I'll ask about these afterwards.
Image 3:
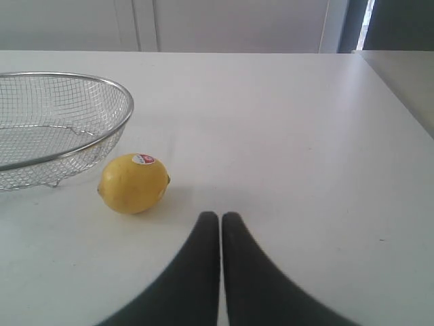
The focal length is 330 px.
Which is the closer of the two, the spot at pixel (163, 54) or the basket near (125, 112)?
The basket near (125, 112), I think.
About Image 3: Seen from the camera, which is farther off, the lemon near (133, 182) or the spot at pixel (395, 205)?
My answer is the spot at pixel (395, 205).
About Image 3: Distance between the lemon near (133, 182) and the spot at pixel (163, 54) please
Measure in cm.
approx 49 centimetres
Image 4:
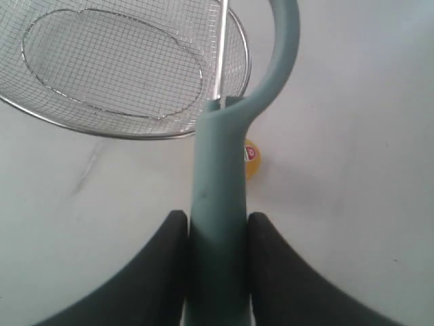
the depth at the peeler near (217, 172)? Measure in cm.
Approximately 11 centimetres.
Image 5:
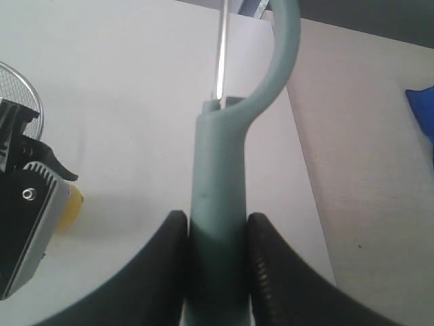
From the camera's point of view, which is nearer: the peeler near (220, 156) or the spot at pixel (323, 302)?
I'd say the spot at pixel (323, 302).
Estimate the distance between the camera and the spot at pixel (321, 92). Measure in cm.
It's about 68 centimetres away.
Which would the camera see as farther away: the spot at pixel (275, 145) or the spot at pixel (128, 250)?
The spot at pixel (275, 145) sits farther back.
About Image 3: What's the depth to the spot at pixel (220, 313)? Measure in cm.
Roughly 26 centimetres from the viewpoint.
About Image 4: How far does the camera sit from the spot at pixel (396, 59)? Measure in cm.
Close to 50 centimetres.
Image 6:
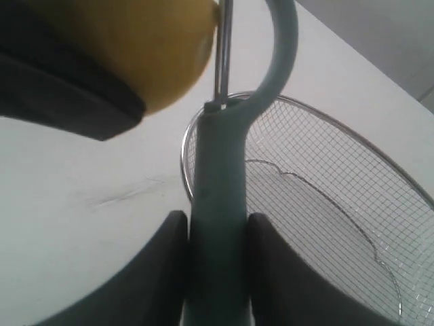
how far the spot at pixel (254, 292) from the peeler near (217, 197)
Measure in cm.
It comes to 3 centimetres.
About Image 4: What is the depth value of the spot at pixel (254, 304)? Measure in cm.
10 centimetres, roughly.
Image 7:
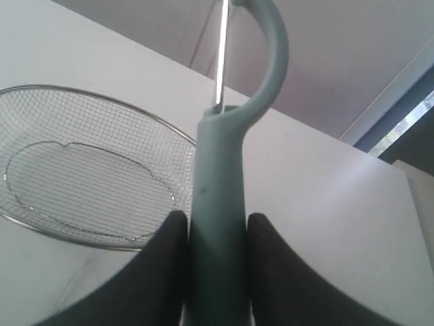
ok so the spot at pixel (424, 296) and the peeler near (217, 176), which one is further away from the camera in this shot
That would be the spot at pixel (424, 296).
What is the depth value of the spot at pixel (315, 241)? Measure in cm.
I'd say 53 centimetres.
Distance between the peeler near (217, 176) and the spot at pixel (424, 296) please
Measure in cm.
Somewhere around 58 centimetres.
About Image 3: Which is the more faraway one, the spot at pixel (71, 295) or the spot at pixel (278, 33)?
The spot at pixel (278, 33), I'd say.
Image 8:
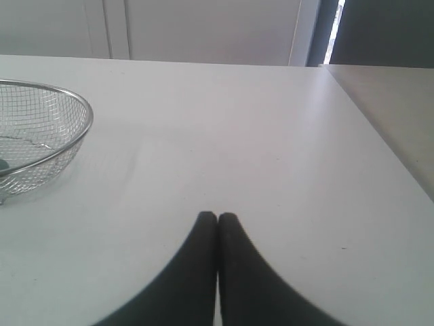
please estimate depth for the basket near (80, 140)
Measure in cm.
I'd say 36 centimetres.
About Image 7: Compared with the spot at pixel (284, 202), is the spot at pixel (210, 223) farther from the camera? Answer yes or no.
No.
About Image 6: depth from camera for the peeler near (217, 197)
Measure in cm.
Somewhere near 11 centimetres.
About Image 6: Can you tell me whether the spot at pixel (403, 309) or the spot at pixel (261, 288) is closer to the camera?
Closer: the spot at pixel (261, 288)
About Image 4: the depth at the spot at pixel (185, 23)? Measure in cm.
43 centimetres from the camera.
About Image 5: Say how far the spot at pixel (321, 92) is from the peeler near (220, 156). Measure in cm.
Somewhere around 62 centimetres.
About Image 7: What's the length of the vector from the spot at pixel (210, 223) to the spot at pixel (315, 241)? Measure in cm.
That's roughly 47 centimetres.
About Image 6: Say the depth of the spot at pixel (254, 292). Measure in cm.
Close to 10 centimetres.
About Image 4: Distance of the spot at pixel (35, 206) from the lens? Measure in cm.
It's roughly 36 centimetres from the lens.
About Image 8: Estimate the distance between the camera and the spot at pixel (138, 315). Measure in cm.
6 centimetres from the camera.
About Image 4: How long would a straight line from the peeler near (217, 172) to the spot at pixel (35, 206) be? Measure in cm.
roughly 33 centimetres
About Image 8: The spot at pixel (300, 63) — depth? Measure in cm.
Roughly 117 centimetres.
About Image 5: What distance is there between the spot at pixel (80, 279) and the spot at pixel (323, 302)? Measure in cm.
It comes to 37 centimetres.
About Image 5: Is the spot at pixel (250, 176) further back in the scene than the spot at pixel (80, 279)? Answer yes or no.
Yes.
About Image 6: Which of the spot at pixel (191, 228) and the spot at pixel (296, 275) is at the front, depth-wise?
The spot at pixel (296, 275) sits closer.
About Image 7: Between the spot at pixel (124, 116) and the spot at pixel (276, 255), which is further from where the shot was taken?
The spot at pixel (124, 116) lies farther out.
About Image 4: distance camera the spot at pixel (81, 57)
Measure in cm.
Estimated at 41 centimetres.
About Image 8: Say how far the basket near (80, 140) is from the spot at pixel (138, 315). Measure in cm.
They're about 32 centimetres apart.
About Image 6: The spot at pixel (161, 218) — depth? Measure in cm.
It's 32 centimetres away.
